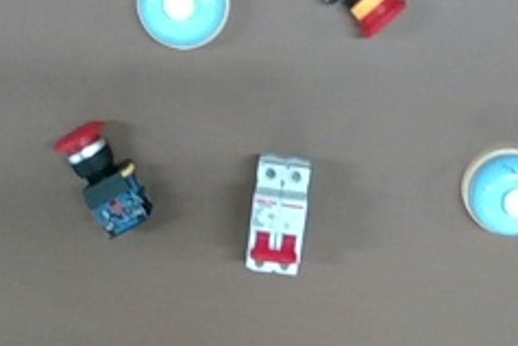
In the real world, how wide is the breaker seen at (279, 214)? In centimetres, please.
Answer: Around 3.6 cm, I'd say.
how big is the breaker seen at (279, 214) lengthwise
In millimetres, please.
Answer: Approximately 77 mm.
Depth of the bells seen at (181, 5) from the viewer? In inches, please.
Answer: 22.0 in or so.
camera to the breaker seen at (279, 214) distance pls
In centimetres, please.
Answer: 55.8 cm.
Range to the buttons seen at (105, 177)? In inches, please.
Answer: Its depth is about 23.3 in.
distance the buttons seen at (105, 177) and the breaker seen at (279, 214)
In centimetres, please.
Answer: 13.1 cm
